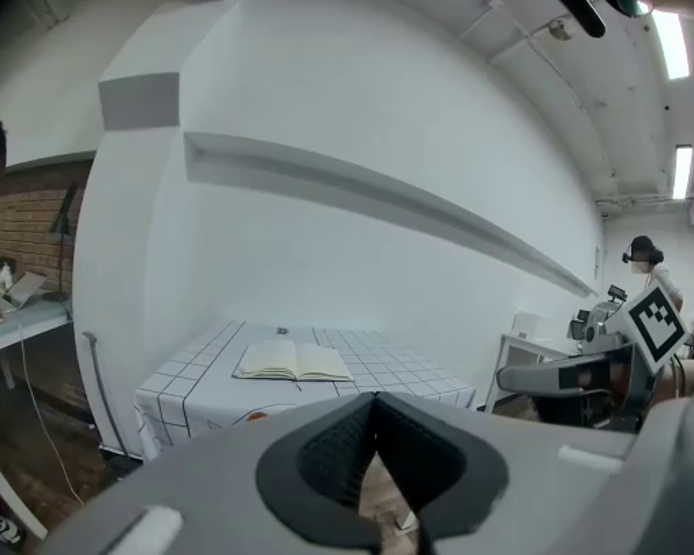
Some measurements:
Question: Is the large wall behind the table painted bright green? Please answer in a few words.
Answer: No, it is white.

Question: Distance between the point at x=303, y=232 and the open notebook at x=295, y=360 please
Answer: 526 mm.

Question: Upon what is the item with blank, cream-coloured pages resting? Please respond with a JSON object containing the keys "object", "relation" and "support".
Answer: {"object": "open notebook", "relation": "on", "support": "table covered with a white grid-patterned cloth"}

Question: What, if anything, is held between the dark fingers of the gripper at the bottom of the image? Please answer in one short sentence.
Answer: The gripper is not holding anything.

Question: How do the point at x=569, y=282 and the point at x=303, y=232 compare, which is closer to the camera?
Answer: The point at x=303, y=232.

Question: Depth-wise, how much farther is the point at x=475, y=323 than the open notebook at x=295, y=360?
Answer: 637 mm.

